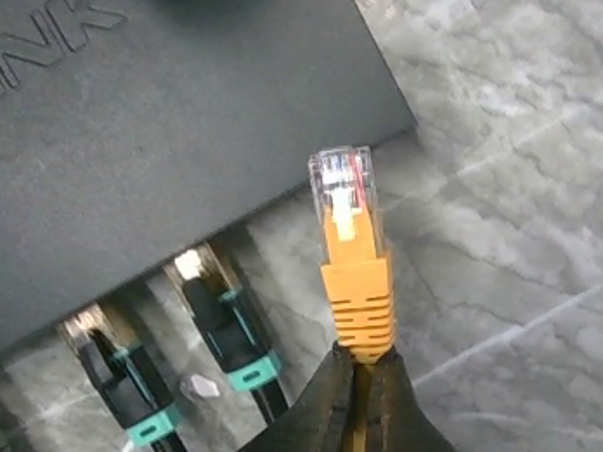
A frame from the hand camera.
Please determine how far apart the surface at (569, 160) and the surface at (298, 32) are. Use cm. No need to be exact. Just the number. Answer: 7
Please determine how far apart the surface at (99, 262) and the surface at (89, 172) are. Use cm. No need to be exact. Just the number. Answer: 2
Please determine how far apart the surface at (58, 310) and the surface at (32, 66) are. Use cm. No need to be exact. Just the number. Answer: 5
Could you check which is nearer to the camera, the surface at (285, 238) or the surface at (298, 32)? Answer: surface at (298, 32)
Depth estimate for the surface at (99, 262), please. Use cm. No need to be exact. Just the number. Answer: 15
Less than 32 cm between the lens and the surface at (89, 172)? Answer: yes
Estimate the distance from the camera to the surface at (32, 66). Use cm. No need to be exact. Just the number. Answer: 14
